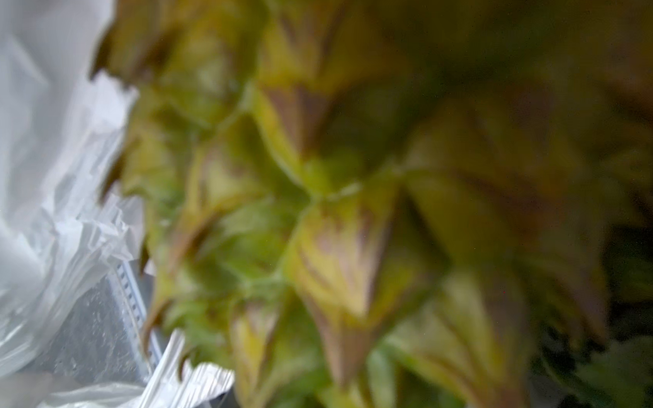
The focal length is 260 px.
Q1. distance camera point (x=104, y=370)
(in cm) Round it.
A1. 24 centimeters

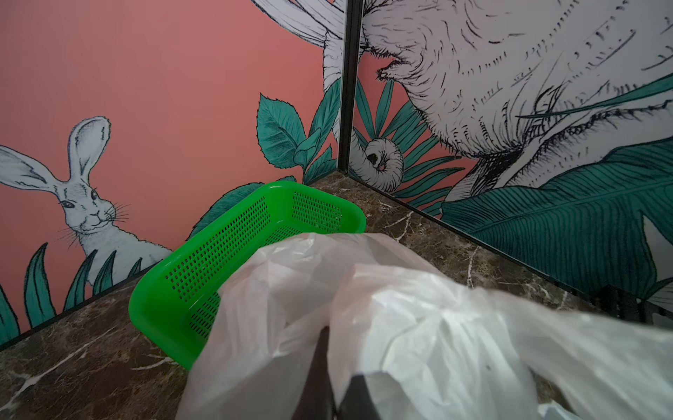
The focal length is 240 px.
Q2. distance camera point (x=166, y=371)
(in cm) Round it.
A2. 36 centimeters

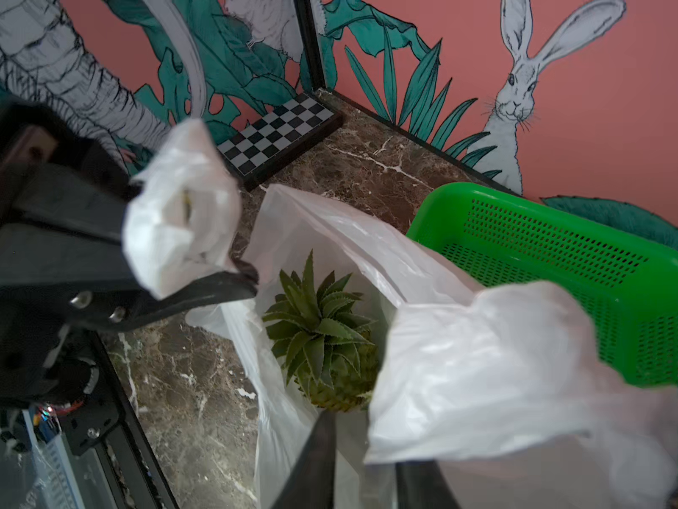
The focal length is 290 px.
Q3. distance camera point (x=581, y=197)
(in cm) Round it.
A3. 48 centimeters

